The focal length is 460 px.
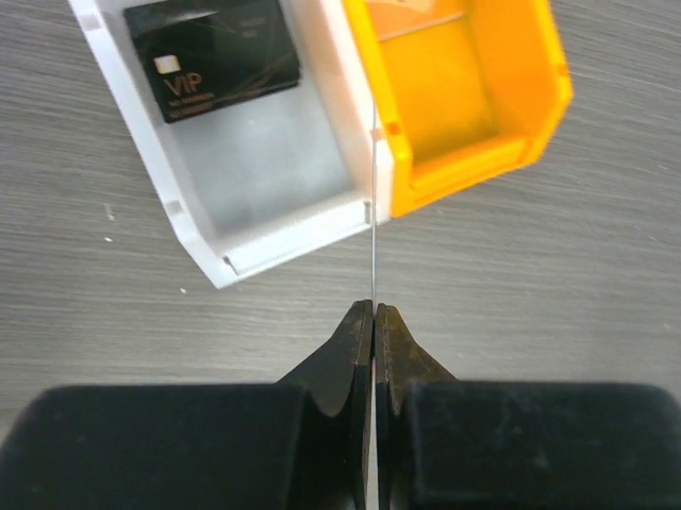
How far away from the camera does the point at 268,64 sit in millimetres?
289

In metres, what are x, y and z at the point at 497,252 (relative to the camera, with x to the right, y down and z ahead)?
(0.128, -0.002, 0.365)

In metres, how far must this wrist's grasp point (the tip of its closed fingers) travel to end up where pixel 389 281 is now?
0.202

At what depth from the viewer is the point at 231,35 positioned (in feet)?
0.923

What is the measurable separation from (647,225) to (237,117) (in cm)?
36.1

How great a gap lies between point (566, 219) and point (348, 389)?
1.168 ft

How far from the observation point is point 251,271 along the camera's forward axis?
29.3 cm

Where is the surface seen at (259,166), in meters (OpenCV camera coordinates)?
(-0.054, -0.060, 0.314)

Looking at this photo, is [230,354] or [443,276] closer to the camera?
[230,354]

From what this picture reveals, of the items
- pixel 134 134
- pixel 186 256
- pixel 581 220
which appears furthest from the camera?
pixel 581 220

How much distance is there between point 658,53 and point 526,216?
18.2 centimetres

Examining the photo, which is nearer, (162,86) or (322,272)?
(162,86)

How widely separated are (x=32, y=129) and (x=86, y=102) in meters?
0.034

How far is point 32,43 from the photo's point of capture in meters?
0.279

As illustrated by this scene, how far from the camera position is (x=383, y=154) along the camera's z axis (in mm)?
253

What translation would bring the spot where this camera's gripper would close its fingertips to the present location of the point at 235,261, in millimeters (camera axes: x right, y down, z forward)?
(-72, -15, 133)

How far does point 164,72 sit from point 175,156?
0.049m

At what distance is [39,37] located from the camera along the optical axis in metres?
0.279

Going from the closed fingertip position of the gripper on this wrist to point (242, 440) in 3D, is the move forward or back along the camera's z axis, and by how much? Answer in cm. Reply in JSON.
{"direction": "back", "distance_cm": 11.7}

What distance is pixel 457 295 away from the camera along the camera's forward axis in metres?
0.363

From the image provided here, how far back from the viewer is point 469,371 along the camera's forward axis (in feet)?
1.238

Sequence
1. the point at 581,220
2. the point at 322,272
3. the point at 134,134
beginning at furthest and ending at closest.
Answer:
the point at 581,220, the point at 322,272, the point at 134,134

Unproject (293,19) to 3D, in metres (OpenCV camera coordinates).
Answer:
(-0.029, -0.147, 0.288)

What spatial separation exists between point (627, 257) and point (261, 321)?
32.4 centimetres

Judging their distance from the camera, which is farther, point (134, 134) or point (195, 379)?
point (195, 379)

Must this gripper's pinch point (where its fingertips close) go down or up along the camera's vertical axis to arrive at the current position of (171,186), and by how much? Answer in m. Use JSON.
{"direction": "up", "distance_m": 0.052}

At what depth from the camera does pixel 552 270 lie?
0.379m
